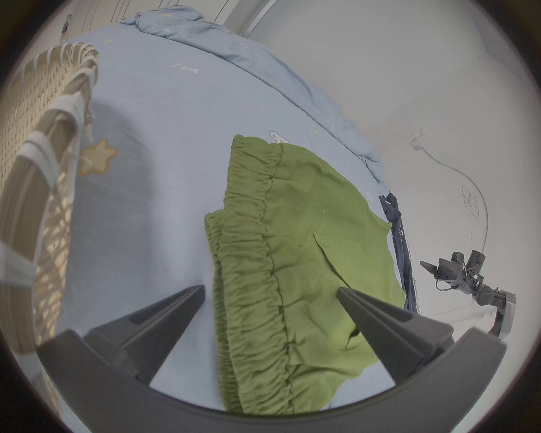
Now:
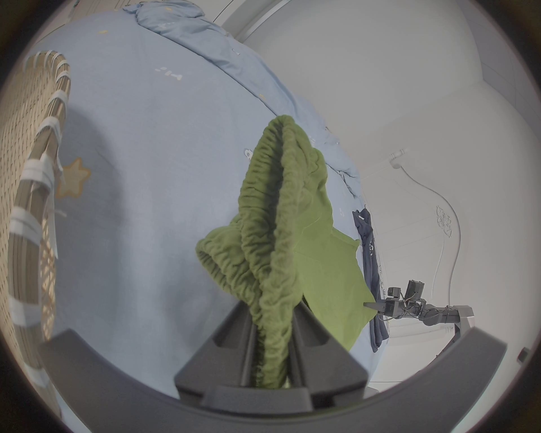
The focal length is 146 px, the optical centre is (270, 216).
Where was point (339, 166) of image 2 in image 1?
[360, 150]
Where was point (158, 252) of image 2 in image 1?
[194, 226]
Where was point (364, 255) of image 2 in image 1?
[394, 240]
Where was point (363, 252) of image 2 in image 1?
[393, 237]
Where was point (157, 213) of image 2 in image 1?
[191, 187]
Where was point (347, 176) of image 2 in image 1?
[369, 161]
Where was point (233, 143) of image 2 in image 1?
[258, 125]
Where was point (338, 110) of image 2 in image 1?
[351, 96]
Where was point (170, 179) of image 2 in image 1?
[202, 155]
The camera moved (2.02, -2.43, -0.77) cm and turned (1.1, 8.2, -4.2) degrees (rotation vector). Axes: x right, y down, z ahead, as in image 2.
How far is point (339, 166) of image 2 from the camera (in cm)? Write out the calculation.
Same point in image 1: (360, 150)
Lens distortion: too large to triangulate
Estimated depth ≈ 68.6 cm
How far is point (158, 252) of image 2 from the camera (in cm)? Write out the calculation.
Same point in image 1: (194, 226)
Lens distortion: too large to triangulate
Estimated depth ≈ 9.8 cm
